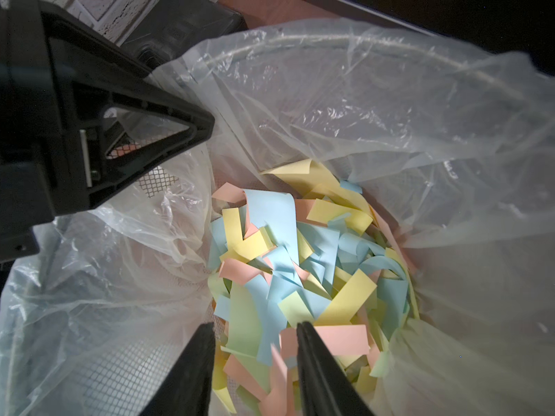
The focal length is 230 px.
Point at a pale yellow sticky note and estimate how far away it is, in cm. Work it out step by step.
Position in the image: (358, 288)
Endpoints: (328, 324), (368, 276)
Size in pixels = sqrt((368 - 328)**2 + (324 - 276)**2) = 62 px
Physical size ~ 4.6 cm
Depth = focal length * physical size / size in pixels = 230 * 4.6 / 62 = 17.1 cm
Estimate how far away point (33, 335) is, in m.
0.114
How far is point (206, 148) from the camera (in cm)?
16.4
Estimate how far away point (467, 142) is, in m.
0.085
